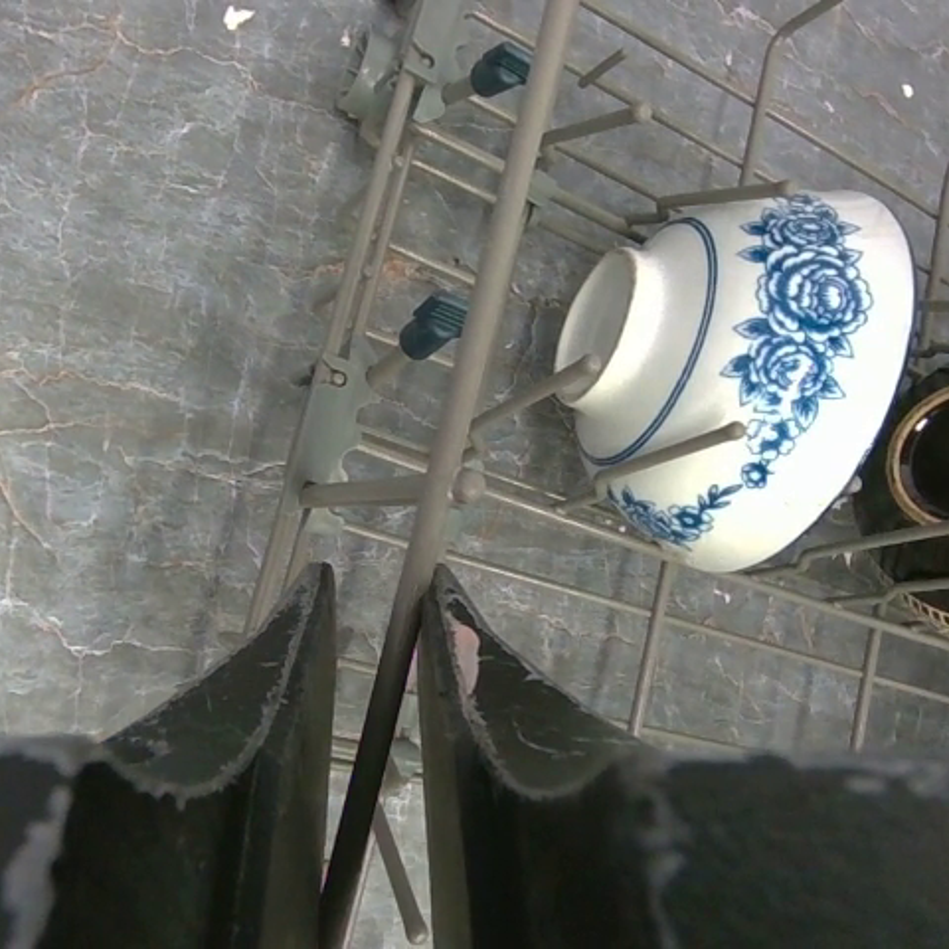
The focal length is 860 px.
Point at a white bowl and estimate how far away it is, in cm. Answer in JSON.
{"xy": [740, 321], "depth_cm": 21.1}
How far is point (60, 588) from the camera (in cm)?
25.6
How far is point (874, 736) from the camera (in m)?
0.386
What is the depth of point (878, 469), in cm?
29.7
